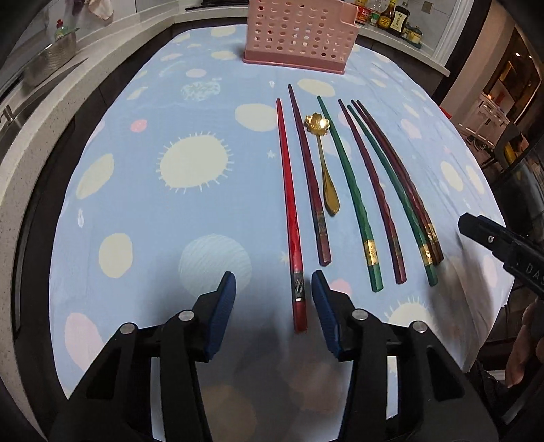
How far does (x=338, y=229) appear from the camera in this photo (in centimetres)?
15.5

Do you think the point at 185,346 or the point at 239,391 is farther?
the point at 239,391

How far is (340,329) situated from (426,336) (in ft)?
0.119

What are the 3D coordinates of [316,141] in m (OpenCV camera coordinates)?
(0.044, -0.080, 0.196)

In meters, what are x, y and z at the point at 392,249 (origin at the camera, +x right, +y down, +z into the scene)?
(0.099, 0.024, 0.151)

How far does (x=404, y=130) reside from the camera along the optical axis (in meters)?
0.239

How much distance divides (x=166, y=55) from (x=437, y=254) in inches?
21.04

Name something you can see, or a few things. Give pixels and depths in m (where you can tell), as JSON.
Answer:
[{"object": "steel bowl", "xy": [51, 61]}, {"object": "blue spotted tablecloth", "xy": [190, 238], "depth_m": 0.139}, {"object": "gold spoon", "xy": [321, 149], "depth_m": 0.192}]

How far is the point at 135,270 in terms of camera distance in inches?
4.81

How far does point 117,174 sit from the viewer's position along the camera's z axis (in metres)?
0.151

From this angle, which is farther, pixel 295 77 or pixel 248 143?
pixel 295 77

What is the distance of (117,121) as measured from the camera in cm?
18.0

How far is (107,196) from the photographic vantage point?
14.1cm

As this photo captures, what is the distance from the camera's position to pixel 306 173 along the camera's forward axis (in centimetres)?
17.4

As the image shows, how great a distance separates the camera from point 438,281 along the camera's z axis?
0.144 m

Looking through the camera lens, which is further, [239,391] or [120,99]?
[120,99]

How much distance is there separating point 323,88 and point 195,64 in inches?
8.27

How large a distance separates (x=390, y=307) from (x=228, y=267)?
4.87 inches
